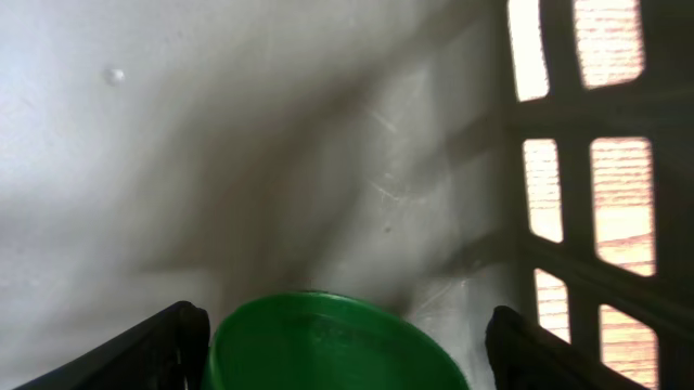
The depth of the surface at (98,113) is 13 centimetres.
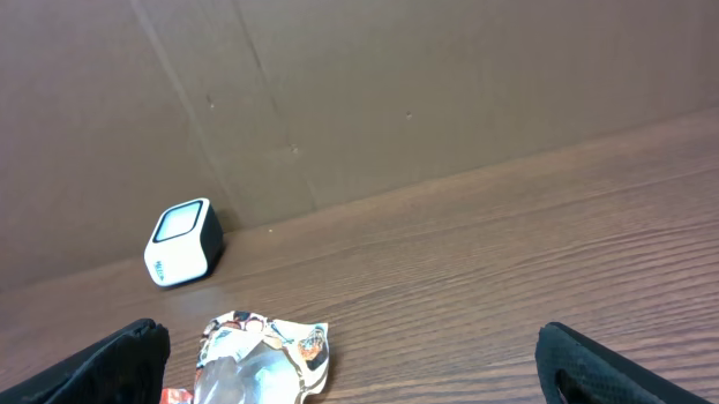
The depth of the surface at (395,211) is 57 centimetres.
